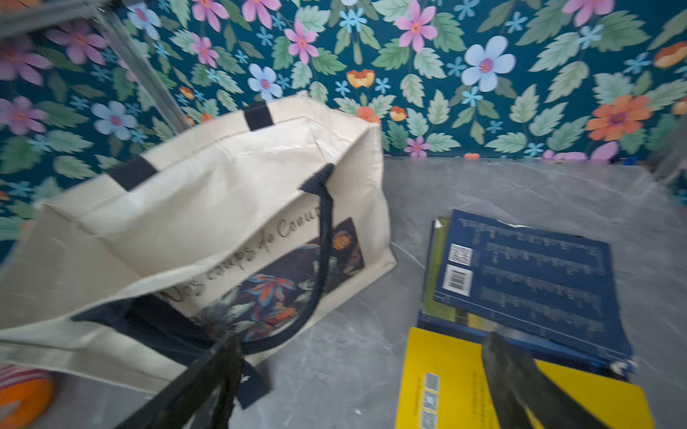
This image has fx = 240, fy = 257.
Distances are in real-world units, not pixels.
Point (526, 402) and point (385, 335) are 301 mm apart.
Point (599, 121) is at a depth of 412 mm.
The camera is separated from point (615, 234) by 368 mm.
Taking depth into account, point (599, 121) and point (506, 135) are 136 mm apart.
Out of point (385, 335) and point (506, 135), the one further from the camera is point (506, 135).
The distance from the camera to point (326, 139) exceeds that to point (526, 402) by 253 mm.
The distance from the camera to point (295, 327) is 301 mm.
